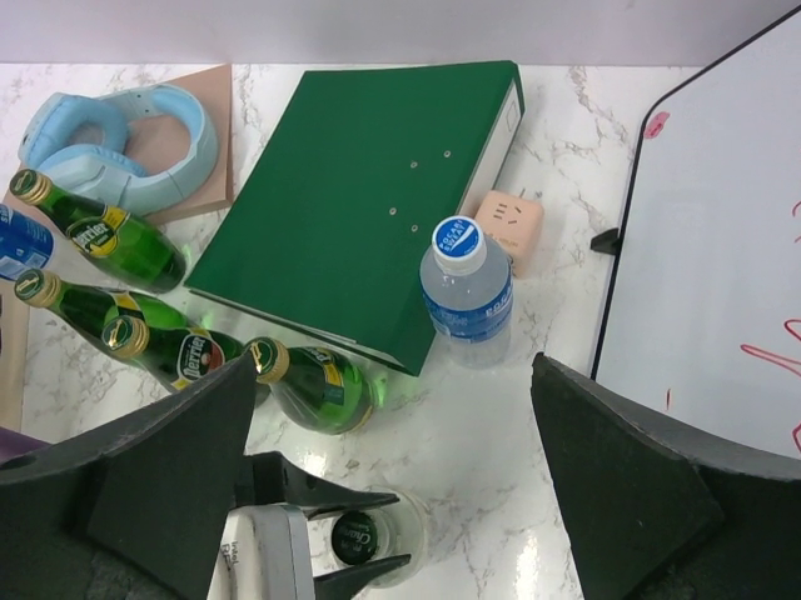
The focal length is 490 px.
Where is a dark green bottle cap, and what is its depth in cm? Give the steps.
Pixel: (354, 536)
Endpoints: (332, 538), (377, 538)
Span in the image = 377 - 332 = 45 px
Physical span ~ 2.5 cm
Depth = focal length * physical span / span in the image = 490 * 2.5 / 45 = 27.2 cm
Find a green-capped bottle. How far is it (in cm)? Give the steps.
Pixel: (115, 238)
Endpoints: (84, 254), (108, 206)
Span in the image = sqrt((108 - 84)**2 + (254 - 206)**2) = 54 px
Physical span ~ 5.1 cm
Depth = focal length * physical span / span in the image = 490 * 5.1 / 54 = 46.3 cm
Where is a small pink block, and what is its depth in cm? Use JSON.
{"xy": [510, 219], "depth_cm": 44.3}
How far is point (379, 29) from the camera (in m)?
0.56
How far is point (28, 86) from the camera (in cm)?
73.9
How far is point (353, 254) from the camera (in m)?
0.46
